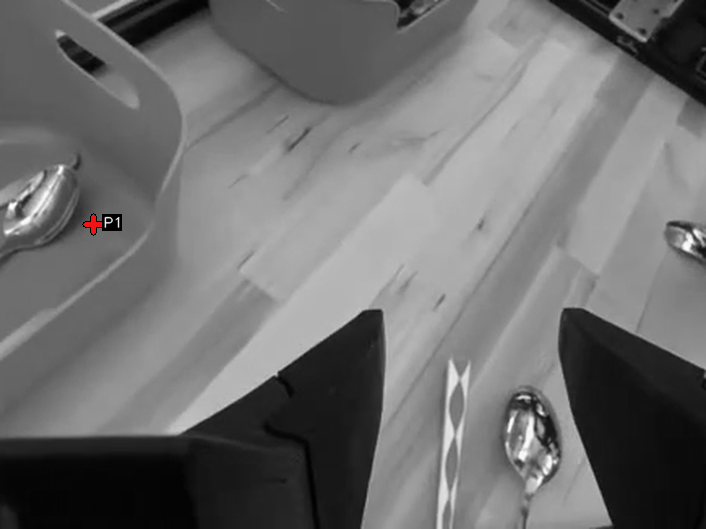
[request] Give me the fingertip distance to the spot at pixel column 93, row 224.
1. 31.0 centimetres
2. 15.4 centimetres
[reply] 1.
